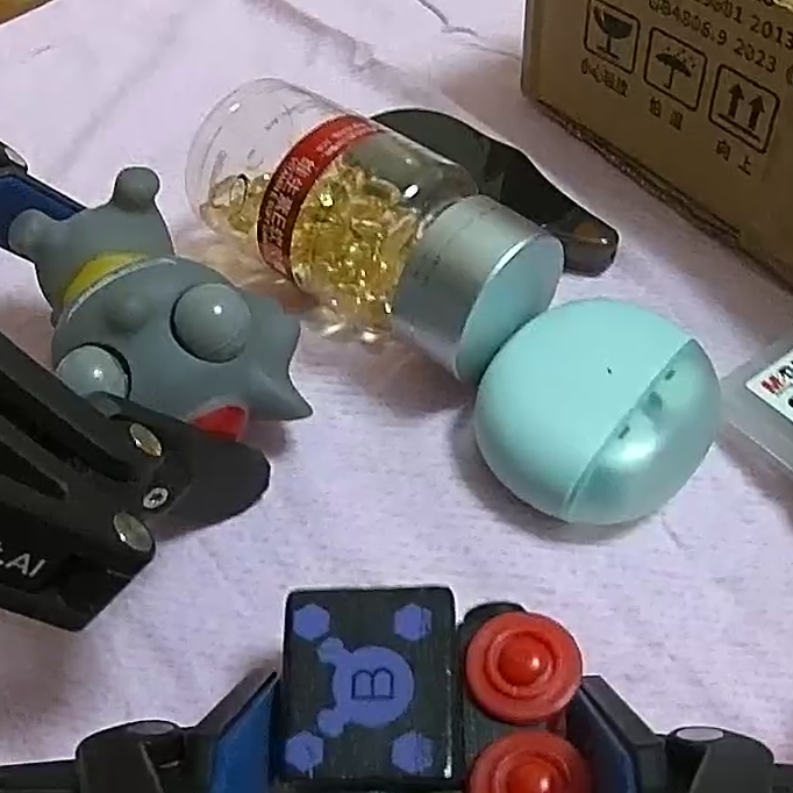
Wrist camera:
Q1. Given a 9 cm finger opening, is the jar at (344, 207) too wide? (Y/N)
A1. N

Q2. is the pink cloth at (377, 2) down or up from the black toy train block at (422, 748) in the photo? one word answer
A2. up

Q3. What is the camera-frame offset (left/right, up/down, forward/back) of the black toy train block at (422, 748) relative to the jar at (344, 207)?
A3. 1.8 cm right, then 10.2 cm down, then 6.5 cm back

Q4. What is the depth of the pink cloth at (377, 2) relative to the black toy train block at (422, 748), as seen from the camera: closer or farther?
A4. farther

